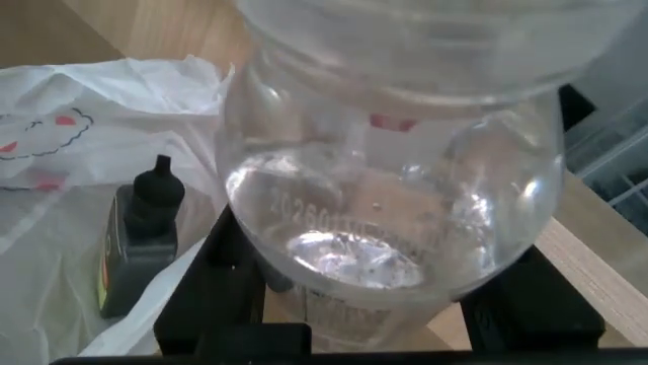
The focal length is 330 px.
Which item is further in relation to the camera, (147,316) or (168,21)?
(168,21)

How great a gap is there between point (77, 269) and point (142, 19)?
329 mm

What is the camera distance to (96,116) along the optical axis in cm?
27.3

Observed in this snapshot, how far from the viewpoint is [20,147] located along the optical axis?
26.8cm

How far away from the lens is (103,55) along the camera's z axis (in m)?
0.447

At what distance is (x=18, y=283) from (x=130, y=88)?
0.164 m

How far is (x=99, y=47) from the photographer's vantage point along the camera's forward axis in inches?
17.80

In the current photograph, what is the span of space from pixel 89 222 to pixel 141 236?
0.423ft

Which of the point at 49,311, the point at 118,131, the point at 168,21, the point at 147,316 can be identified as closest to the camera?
the point at 147,316

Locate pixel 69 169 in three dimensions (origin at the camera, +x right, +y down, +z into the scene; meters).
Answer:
(-0.235, -0.010, 0.306)

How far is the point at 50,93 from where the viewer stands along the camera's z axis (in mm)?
246

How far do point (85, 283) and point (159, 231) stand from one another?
109mm

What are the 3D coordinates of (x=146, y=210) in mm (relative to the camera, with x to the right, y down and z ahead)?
(-109, 18, 205)

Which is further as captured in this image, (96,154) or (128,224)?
(96,154)

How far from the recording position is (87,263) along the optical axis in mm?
274

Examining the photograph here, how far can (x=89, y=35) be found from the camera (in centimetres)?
45.6

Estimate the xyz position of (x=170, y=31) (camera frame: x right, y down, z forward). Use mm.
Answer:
(-195, -189, 422)

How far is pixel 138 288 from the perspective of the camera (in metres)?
0.228

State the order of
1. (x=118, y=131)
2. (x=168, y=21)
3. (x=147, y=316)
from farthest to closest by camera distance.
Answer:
(x=168, y=21), (x=118, y=131), (x=147, y=316)

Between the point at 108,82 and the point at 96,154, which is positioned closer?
the point at 108,82

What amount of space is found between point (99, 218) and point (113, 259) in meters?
0.113

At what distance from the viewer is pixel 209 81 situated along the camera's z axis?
10.27 inches

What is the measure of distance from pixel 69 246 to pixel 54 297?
44mm
